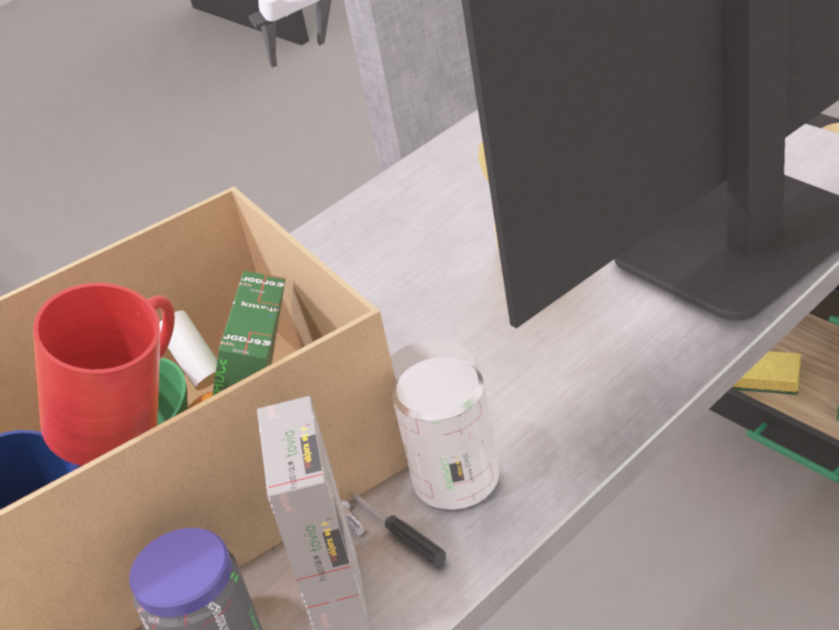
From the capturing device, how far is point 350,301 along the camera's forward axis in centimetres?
101.4

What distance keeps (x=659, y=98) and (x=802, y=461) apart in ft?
2.995

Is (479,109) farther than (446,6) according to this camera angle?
No

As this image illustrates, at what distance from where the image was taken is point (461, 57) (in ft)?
7.345

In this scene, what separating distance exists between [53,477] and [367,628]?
0.285 m

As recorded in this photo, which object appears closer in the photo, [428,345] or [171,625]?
[171,625]

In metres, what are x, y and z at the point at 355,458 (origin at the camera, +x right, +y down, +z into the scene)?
(-0.054, 0.120, 1.040)

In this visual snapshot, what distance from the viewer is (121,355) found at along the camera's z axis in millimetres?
992

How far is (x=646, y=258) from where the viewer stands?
1238 millimetres

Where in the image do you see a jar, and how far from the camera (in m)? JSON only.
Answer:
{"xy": [191, 584], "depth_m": 0.873}

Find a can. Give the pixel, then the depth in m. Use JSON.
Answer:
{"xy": [446, 432], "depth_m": 0.973}

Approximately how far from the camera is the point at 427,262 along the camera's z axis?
131.0 centimetres

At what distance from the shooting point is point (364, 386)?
1.007m

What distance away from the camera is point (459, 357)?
46.30 inches

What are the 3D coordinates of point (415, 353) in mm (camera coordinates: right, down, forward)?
(-4, 37, 1190)

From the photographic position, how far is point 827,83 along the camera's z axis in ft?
4.055

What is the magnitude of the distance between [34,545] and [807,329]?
150.6 centimetres

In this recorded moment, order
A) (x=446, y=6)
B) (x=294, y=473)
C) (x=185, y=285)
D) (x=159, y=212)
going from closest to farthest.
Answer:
1. (x=294, y=473)
2. (x=185, y=285)
3. (x=446, y=6)
4. (x=159, y=212)

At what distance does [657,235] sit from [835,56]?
245mm
